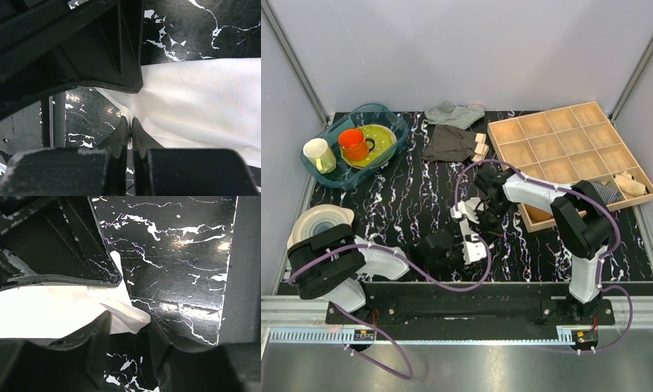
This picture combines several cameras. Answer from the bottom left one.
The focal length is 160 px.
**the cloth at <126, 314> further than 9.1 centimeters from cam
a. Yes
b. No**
a. Yes

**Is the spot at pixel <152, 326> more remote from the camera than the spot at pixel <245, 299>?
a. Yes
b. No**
b. No

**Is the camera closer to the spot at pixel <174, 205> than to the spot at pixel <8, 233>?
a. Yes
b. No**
b. No

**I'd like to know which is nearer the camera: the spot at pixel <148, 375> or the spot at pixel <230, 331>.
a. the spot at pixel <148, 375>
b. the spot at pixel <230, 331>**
a. the spot at pixel <148, 375>

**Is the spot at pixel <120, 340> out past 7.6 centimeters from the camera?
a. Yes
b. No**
a. Yes

